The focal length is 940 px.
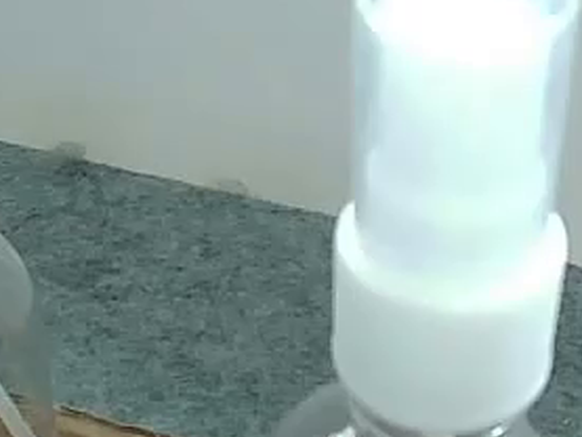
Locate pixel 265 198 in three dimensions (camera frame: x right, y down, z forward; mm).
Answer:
(-9, -7, 339)

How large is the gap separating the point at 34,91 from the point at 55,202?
4.9 centimetres

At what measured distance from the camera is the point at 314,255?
30.9 cm

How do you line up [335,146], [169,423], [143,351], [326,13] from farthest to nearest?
[335,146] → [326,13] → [143,351] → [169,423]

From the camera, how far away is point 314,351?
268mm

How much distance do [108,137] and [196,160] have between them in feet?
0.12

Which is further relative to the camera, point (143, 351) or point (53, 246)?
point (53, 246)

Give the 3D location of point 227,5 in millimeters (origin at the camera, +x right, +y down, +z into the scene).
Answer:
(-20, -67, 310)

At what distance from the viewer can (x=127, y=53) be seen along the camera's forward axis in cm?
33.3

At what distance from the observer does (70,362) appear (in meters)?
0.26

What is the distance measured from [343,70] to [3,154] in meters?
0.14

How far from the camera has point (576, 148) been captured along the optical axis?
0.29 m

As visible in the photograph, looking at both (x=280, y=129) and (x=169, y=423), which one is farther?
(x=280, y=129)

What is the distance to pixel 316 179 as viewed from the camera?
0.33 m

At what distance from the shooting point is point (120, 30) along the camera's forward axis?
329mm

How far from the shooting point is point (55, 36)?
1.117 feet

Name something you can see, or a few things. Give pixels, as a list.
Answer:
- white-capped clear plastic bottle (448, 322)

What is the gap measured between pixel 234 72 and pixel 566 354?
0.14 meters
